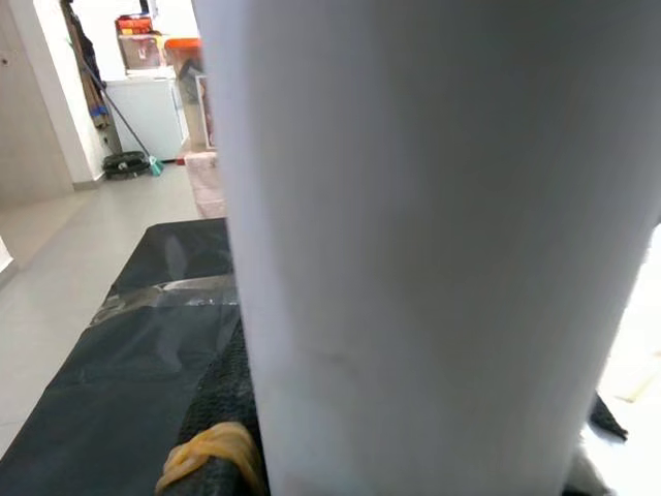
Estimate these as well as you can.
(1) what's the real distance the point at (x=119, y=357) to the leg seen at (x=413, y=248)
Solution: 16.0 in.
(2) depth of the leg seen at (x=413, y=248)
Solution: 2.1 in.
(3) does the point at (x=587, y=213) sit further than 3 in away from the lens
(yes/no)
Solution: No.
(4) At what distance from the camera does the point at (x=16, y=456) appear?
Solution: 11.9 in.
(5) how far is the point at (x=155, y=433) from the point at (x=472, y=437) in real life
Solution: 12.2 in.
